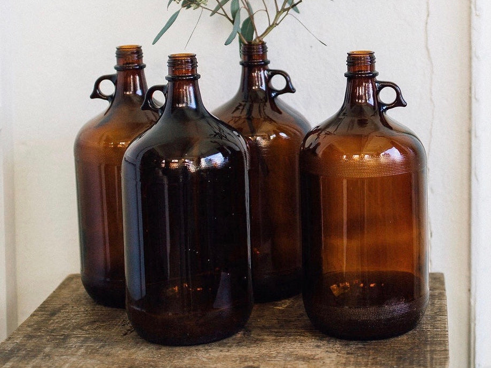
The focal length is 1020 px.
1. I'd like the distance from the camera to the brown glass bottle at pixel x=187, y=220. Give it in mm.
The camera is 1234 mm from the brown glass bottle at pixel x=187, y=220.
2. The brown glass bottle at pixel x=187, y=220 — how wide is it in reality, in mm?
Probably around 150 mm.
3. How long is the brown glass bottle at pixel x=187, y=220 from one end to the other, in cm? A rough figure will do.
That's around 36 cm.
